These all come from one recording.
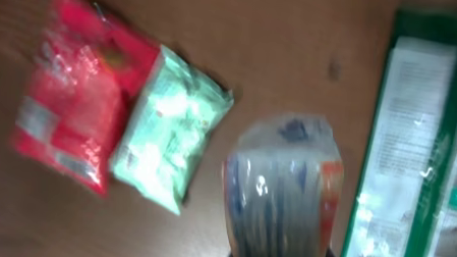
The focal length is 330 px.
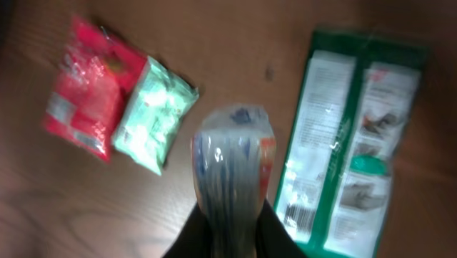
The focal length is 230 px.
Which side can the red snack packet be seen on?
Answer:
left
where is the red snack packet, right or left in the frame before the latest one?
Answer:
left
